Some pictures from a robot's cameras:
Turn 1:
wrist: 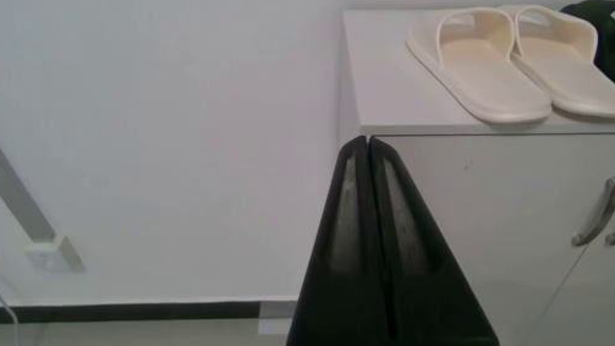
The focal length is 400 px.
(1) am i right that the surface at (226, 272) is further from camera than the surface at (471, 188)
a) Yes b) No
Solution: a) Yes
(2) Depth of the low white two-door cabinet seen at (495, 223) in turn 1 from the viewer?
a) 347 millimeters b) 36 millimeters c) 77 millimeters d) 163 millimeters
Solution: a) 347 millimeters
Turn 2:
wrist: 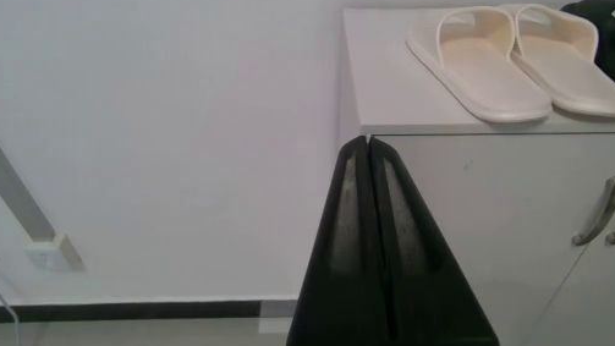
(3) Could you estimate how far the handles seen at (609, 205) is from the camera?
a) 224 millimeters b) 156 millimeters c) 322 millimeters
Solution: c) 322 millimeters
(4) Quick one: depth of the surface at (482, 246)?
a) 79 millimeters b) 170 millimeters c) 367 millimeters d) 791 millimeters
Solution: c) 367 millimeters
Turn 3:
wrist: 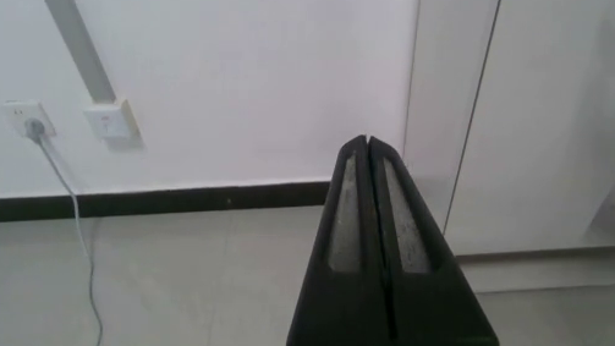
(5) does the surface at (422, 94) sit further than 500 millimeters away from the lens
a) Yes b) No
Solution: a) Yes
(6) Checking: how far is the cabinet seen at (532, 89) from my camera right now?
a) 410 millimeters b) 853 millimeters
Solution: a) 410 millimeters
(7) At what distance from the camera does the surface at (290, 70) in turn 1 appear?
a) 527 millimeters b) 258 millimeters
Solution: a) 527 millimeters
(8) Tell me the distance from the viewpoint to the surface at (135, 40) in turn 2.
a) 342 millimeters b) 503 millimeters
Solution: b) 503 millimeters
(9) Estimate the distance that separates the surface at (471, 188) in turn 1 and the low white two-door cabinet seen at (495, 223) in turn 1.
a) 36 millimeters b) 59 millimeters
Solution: b) 59 millimeters
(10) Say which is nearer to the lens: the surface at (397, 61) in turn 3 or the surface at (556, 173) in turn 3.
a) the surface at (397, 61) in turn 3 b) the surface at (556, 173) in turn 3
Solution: b) the surface at (556, 173) in turn 3
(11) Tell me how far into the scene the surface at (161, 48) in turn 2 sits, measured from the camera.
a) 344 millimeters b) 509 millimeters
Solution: b) 509 millimeters
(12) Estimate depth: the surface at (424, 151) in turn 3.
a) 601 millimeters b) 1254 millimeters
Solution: a) 601 millimeters
